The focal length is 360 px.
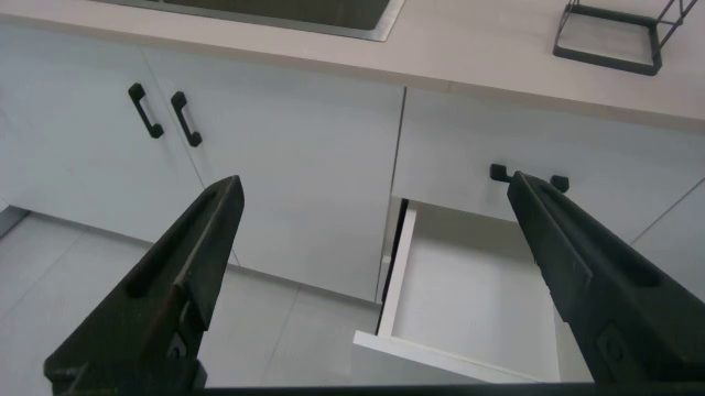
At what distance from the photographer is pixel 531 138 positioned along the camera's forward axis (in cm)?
47.6

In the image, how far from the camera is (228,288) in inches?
43.68

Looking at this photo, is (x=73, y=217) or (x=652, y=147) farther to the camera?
(x=73, y=217)

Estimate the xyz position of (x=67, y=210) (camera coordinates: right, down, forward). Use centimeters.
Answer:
(-82.6, 2.5, 105.5)

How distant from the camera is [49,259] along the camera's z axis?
1170mm

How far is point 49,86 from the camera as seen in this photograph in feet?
2.132

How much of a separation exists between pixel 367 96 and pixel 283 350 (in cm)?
78.5

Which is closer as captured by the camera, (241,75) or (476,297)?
(241,75)

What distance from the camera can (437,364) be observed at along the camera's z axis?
0.458 m

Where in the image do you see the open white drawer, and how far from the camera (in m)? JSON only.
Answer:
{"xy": [468, 292], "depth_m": 0.716}

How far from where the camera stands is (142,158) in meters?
0.747

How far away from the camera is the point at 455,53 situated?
1.575 feet

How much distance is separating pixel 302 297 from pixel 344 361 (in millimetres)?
227

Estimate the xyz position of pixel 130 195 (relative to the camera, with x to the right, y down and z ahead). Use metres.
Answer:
(-0.534, -0.017, 0.882)

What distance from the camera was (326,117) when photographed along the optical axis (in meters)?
0.540

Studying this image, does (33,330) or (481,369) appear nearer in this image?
(481,369)

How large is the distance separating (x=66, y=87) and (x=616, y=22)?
2.952 feet

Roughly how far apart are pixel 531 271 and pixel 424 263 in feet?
0.737
